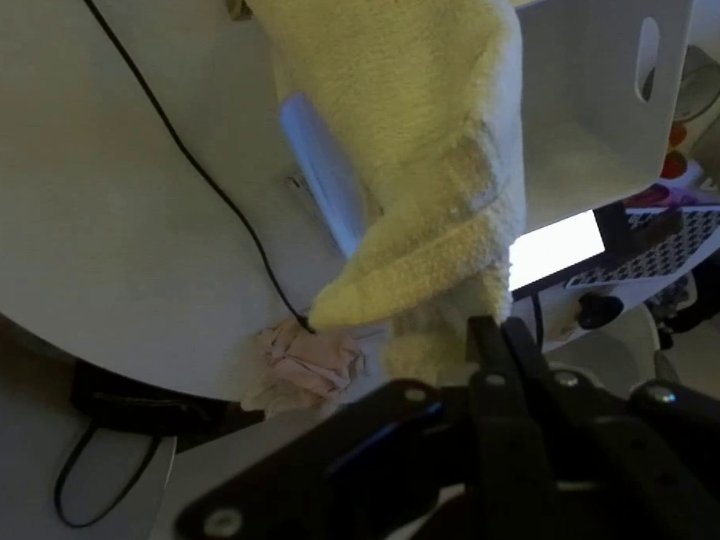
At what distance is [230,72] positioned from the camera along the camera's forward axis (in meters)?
0.63

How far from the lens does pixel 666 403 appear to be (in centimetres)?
11.3

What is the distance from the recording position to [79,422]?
1147 millimetres

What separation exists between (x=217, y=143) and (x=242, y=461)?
1990 millimetres

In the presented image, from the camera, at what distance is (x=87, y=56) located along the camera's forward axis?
1.929 feet

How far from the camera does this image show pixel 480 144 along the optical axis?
0.16 metres

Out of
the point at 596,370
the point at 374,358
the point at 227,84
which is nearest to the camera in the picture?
the point at 227,84

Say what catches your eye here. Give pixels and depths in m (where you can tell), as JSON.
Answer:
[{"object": "bin", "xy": [594, 146], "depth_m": 0.737}, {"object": "towel", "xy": [429, 91]}]

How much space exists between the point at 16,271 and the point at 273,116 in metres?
0.40

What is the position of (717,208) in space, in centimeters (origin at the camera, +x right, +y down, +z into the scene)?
(63.4, -10.9, 98.7)

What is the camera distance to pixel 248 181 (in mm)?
743

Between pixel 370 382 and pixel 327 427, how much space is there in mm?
984

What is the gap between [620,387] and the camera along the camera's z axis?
186.0 cm

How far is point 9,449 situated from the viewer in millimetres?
1024

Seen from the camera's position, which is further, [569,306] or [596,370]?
[596,370]

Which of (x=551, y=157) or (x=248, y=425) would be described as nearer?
(x=551, y=157)

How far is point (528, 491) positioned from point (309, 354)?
2.994 feet

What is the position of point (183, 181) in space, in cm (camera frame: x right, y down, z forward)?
(-21.7, -10.9, 72.5)
